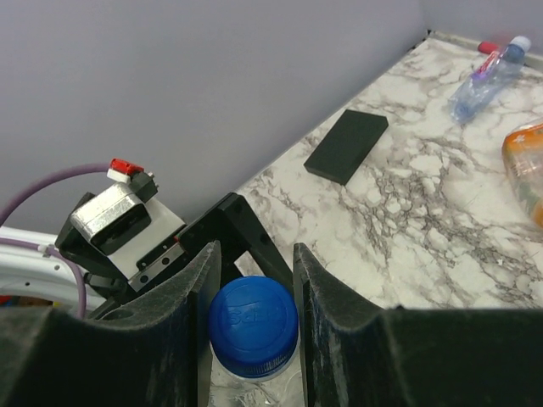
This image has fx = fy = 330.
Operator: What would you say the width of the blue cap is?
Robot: Looks like 0.028 m.
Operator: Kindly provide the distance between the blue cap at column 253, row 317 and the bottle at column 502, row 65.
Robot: My estimate is 0.698 m.
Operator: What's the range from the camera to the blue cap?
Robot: Around 0.103 m.
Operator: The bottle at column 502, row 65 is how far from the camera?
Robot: Around 0.586 m.
